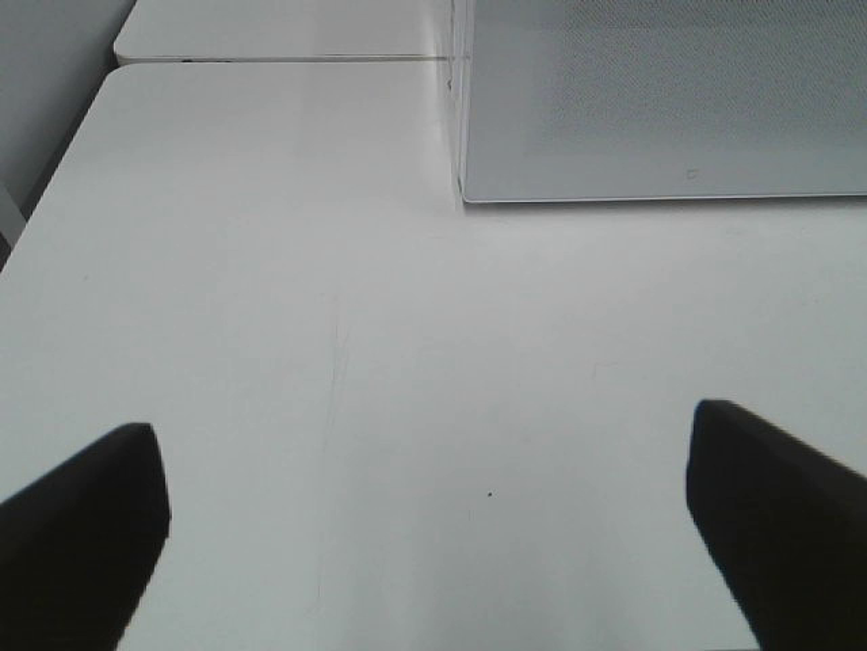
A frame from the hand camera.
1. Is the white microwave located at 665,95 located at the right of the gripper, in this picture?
yes
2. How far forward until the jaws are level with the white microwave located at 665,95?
about 376 mm
